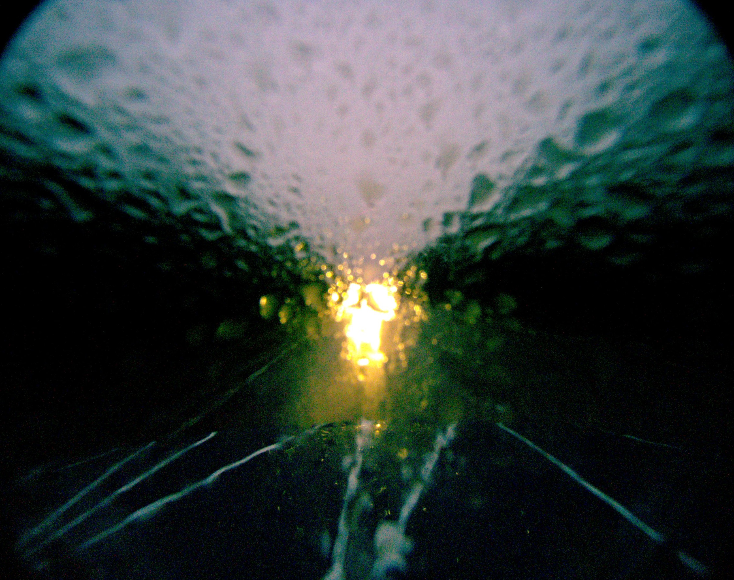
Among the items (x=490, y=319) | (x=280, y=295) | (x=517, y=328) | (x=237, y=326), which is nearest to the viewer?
(x=517, y=328)

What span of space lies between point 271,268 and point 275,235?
1063 inches

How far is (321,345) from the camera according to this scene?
7964 millimetres

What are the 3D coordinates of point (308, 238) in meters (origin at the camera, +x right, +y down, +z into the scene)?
(-15.71, -14.34, 67.86)

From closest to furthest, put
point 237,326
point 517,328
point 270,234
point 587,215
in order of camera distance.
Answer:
point 517,328 < point 237,326 < point 587,215 < point 270,234

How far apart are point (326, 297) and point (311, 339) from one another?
3430cm

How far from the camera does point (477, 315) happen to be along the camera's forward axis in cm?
1387

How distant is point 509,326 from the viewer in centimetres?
1028

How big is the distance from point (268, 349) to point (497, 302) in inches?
655

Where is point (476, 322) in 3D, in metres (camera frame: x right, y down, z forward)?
(4.95, 1.36, 11.80)

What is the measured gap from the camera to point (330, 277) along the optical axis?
6412 centimetres

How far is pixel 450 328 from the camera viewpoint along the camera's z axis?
10.5 metres

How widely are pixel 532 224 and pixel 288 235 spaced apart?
156 feet

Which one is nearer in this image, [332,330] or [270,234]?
[332,330]

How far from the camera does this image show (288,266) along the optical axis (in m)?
27.5

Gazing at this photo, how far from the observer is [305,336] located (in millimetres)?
9502

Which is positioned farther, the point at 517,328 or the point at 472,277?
the point at 472,277

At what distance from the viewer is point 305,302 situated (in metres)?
29.3

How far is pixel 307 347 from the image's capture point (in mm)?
7740

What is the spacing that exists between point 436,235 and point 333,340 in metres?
33.4

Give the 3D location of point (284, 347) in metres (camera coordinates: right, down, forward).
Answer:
(-2.62, 1.69, 8.00)

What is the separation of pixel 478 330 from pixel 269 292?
721 inches

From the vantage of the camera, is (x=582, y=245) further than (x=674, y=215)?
Yes
